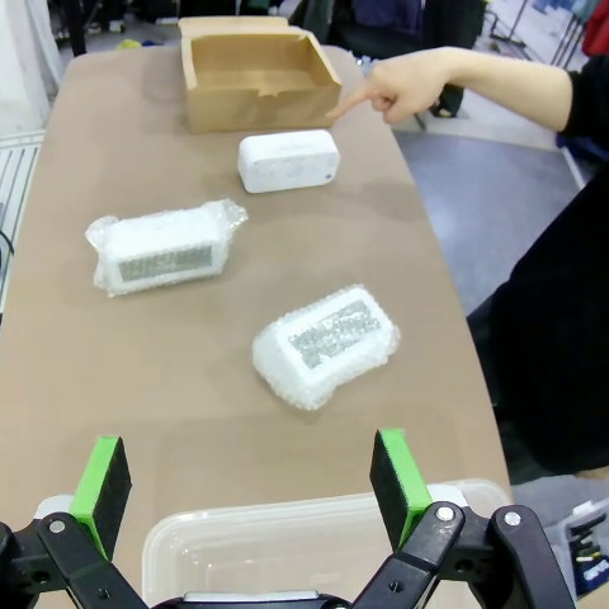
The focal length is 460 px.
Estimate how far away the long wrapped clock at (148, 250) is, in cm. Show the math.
True size ≈ 15.2 cm
Edges: (98, 258), (233, 238)
Size in pixels = √((233 - 98)² + (258 - 238)²) = 136 px
Depth = focal length × true size / size in pixels = 460 × 15.2 / 136 = 51.4 cm
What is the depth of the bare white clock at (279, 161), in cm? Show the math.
True size ≈ 14.3 cm
Edges: (237, 166), (339, 155)
Size in pixels = √((339 - 237)² + (166 - 155)²) = 103 px
Depth = focal length × true size / size in pixels = 460 × 14.3 / 103 = 63.9 cm
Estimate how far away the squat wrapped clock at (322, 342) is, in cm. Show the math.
True size ≈ 8.8 cm
Edges: (300, 309), (347, 380)
Size in pixels = √((347 - 300)² + (380 - 309)²) = 85 px
Depth = focal length × true size / size in pixels = 460 × 8.8 / 85 = 47.6 cm
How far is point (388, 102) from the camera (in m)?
0.53
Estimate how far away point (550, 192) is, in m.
2.04
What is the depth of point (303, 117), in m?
0.71
